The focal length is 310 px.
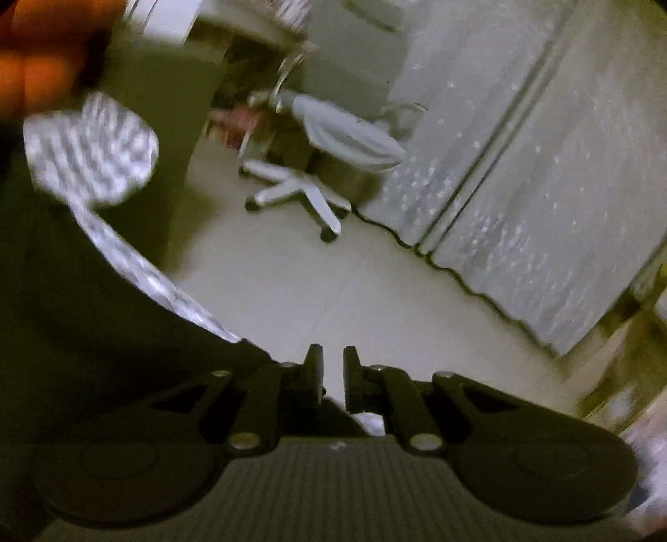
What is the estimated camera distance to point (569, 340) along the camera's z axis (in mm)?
1406

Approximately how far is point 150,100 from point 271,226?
844mm

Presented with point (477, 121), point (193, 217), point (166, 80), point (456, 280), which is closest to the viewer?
point (166, 80)

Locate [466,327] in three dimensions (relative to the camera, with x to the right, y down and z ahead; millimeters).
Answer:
(583, 224, 1280)

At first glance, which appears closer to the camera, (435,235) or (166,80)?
(166,80)

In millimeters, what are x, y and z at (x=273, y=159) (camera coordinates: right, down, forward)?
(-353, -671, 1648)

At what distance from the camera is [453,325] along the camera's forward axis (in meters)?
1.249

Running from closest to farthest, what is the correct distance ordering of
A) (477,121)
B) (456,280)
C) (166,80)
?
(166,80) → (477,121) → (456,280)

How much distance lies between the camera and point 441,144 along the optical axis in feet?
4.400

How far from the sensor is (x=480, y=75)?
3.724 feet

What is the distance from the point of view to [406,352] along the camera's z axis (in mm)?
962

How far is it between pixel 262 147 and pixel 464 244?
1.196 meters

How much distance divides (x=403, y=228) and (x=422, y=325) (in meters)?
0.607

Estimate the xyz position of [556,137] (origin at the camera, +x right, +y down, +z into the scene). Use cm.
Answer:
(106.5, -67.6, 109.6)

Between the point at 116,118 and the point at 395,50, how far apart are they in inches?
54.09

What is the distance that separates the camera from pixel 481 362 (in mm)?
1120

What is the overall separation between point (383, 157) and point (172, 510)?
116.7 cm

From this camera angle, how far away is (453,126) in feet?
4.212

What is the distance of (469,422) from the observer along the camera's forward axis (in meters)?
0.061

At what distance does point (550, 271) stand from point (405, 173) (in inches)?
36.25

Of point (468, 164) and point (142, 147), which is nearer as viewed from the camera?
point (142, 147)

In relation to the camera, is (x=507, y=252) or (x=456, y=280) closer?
(x=507, y=252)

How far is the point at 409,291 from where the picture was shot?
51.32 inches
